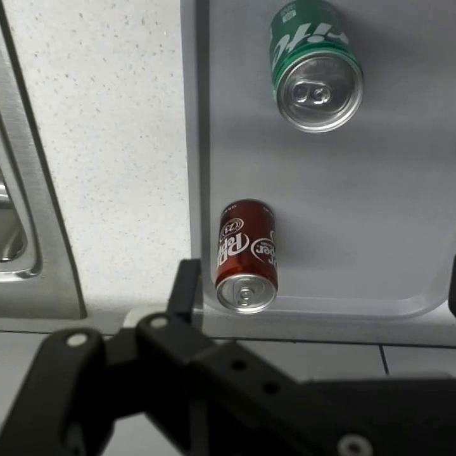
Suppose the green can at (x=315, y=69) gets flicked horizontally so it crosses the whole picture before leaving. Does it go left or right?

left

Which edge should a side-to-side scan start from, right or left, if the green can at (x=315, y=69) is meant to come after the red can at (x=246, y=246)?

left

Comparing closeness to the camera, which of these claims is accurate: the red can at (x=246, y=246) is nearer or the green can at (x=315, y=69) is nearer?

the green can is nearer

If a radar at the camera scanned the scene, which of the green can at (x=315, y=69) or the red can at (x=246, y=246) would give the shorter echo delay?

the green can

